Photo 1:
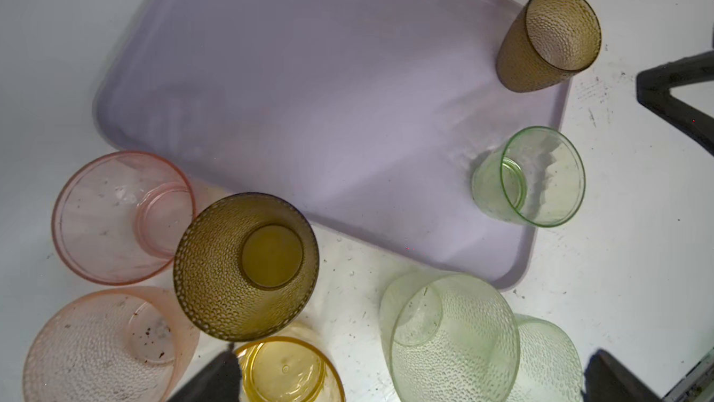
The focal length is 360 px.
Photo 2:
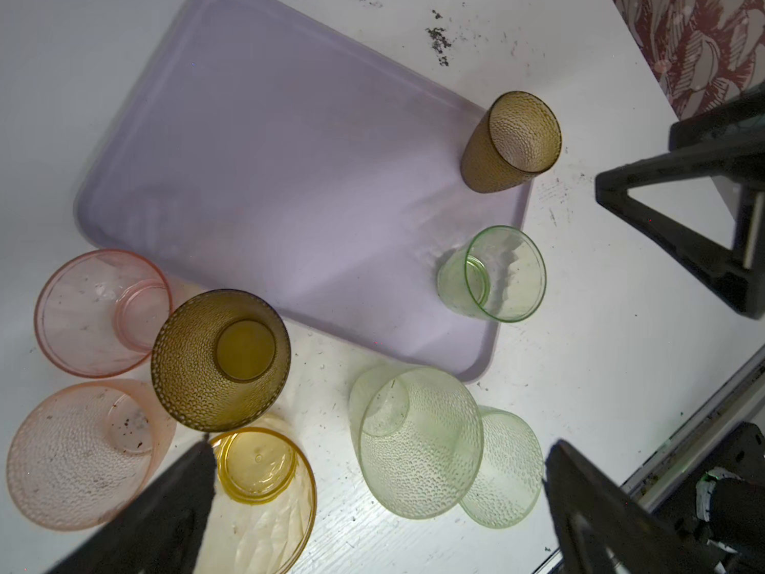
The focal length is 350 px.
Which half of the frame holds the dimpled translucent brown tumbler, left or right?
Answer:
Right
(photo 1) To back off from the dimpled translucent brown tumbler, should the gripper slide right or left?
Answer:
Left
